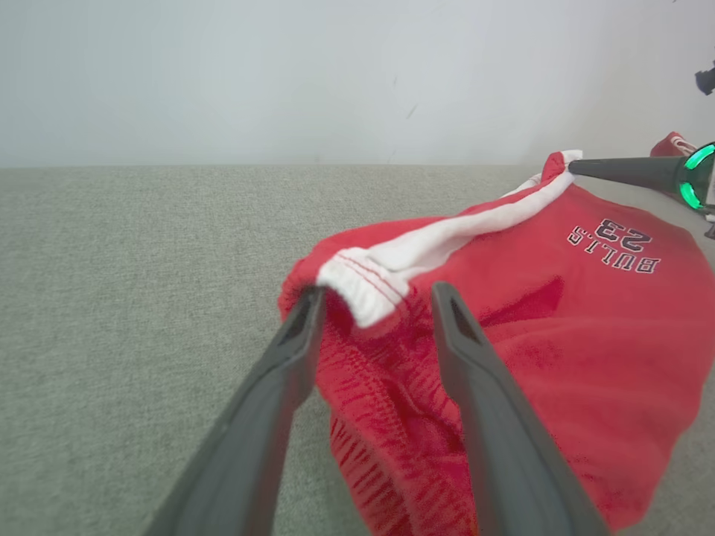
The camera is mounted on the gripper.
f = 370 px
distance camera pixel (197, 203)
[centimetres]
23.9cm
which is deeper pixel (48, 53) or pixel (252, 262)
pixel (48, 53)
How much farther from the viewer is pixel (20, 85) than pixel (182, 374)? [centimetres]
19.2cm
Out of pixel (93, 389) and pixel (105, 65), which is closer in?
pixel (93, 389)
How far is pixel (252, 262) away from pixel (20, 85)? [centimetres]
33.8cm
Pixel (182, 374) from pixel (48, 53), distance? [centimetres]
37.1cm
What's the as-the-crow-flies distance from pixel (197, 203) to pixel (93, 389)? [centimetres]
13.6cm
